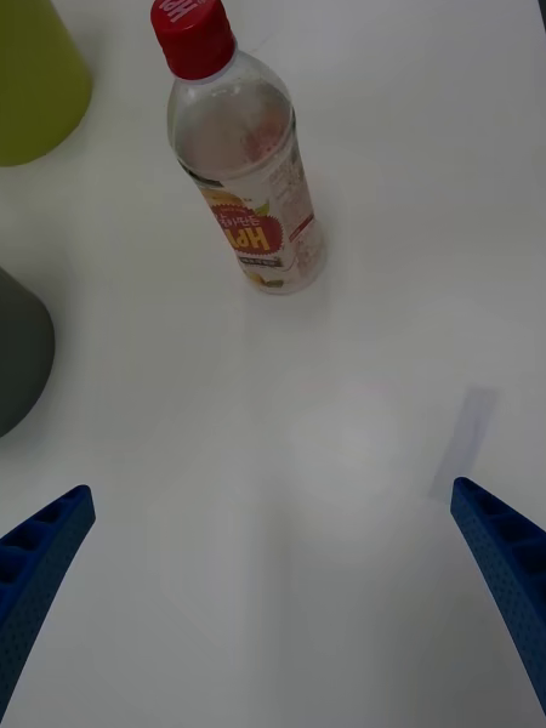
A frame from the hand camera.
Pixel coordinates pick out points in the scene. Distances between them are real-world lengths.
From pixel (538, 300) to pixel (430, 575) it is 20.0cm.
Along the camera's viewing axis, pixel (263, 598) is 31.4cm out.
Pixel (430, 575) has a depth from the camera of 29.6cm.
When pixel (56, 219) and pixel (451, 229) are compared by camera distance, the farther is pixel (56, 219).
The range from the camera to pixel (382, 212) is 37.6cm.
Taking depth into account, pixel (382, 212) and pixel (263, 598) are 29.7cm apart.
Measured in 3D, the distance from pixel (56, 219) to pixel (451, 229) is 35.5cm.
